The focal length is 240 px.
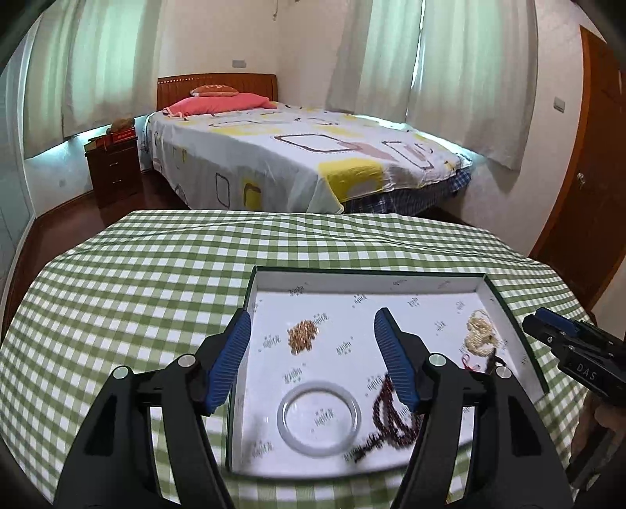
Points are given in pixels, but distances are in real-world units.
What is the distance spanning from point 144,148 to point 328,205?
208.3cm

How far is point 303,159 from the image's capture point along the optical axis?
0.498 metres

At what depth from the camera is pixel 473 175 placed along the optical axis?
4.406ft

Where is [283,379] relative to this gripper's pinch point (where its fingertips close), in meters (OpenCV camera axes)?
(-0.026, 0.079, 0.063)

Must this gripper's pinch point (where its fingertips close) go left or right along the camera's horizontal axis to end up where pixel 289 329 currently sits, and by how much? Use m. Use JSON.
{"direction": "left", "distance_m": 0.024}

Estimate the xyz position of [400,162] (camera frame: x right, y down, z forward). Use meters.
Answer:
(0.295, -0.306, 0.740)

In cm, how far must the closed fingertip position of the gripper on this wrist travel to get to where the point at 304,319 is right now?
12.7

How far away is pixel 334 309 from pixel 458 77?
1718mm

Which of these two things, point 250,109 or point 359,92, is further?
point 250,109

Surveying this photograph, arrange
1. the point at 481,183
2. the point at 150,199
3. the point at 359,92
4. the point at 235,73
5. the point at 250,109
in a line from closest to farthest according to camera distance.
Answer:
the point at 481,183 < the point at 150,199 < the point at 359,92 < the point at 250,109 < the point at 235,73

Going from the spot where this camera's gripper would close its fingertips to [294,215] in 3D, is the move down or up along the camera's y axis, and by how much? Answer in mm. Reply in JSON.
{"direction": "up", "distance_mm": 103}

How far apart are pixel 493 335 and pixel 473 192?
61.39 inches

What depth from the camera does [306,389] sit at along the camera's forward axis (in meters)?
0.186

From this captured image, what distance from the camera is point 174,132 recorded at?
101.4cm

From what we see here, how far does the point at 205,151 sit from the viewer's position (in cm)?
75.5

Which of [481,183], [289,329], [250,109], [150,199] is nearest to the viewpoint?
[289,329]

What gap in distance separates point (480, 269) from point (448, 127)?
1.399 meters

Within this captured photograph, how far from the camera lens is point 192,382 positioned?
0.213 ft

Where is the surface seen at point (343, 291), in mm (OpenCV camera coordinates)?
(36, 47, 287)

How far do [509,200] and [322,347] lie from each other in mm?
1713

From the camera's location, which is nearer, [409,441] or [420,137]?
[409,441]

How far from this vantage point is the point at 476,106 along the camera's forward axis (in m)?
1.062

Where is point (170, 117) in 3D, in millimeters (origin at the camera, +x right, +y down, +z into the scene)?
(-1063, -1007, 1353)

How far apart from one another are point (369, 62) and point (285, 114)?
846 mm

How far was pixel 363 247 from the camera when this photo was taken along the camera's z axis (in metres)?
0.357

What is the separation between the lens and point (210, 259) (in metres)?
0.312

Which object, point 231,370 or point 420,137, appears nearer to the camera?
point 231,370
